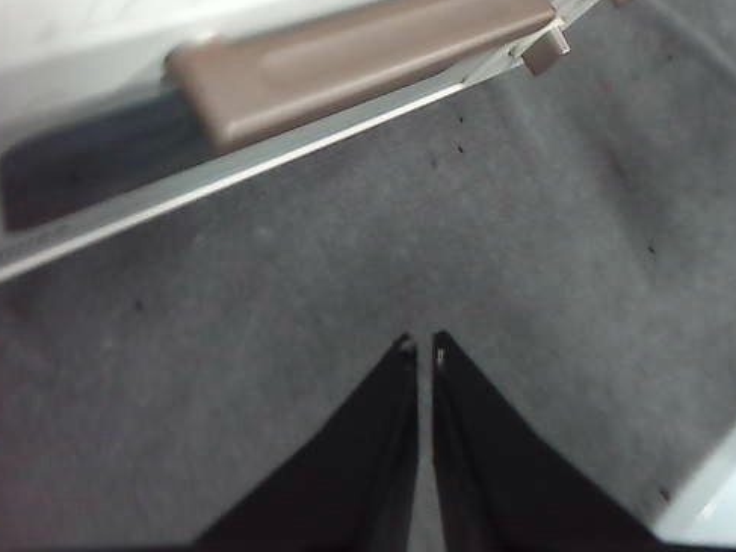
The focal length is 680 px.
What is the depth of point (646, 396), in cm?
45.3
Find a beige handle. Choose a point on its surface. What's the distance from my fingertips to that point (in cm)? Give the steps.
Where the fingertips would meet: pixel (430, 354), depth ≈ 12.3 cm
Beige handle: pixel (251, 89), depth ≈ 18.1 cm
Forward = object depth - fingertip depth = 18.1 - 12.3 = 5.8 cm
Right of the fingertips ≈ -4.7 cm
Down from the fingertips ≈ -5.6 cm
Distance = √(forward² + right² + down²) = √(5.8² + (-4.7)² + (-5.6)²) = 9.3 cm
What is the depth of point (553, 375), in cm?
42.6
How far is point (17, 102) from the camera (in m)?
0.161
